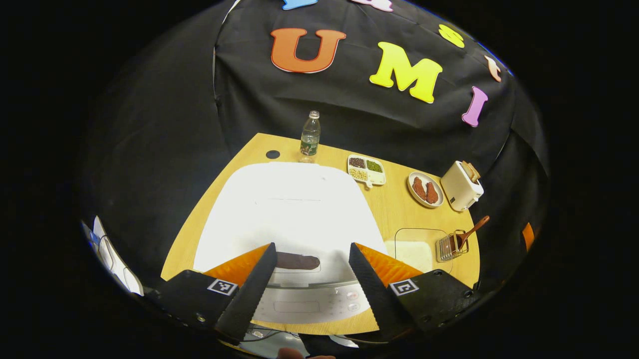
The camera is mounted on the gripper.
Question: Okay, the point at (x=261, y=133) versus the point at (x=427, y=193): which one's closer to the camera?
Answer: point at (x=427, y=193)

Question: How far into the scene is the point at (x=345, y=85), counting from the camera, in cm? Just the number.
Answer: 54.4

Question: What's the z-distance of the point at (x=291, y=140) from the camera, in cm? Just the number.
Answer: 64.9

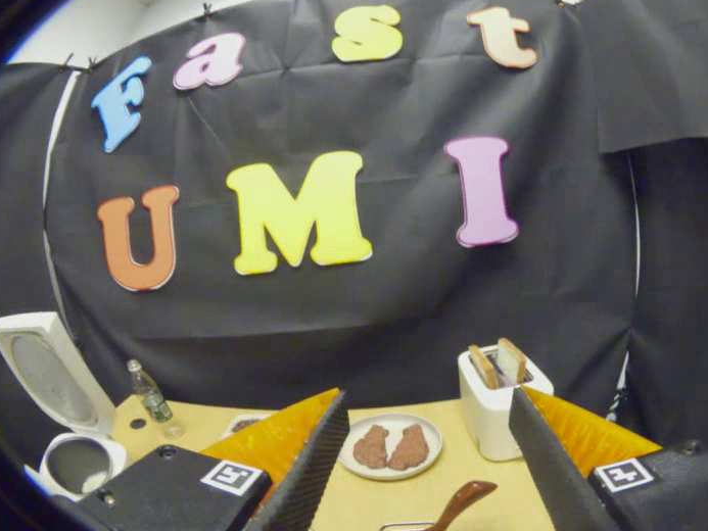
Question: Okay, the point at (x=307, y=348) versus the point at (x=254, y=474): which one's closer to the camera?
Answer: point at (x=254, y=474)

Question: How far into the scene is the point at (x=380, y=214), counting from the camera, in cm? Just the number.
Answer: 79.6

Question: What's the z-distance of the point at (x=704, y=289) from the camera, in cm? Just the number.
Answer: 43.0

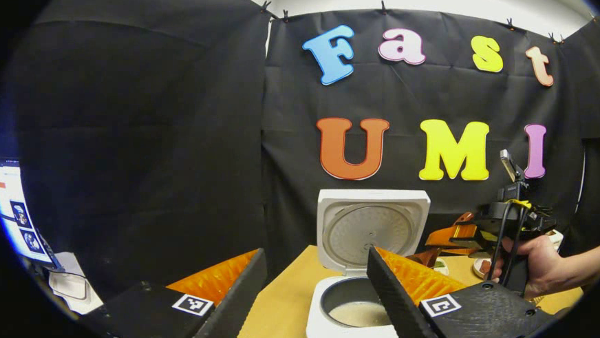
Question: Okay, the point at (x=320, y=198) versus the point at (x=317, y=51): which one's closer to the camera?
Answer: point at (x=320, y=198)

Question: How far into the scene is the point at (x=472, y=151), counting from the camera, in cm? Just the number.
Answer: 72.4

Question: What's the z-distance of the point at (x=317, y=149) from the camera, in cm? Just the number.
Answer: 96.3

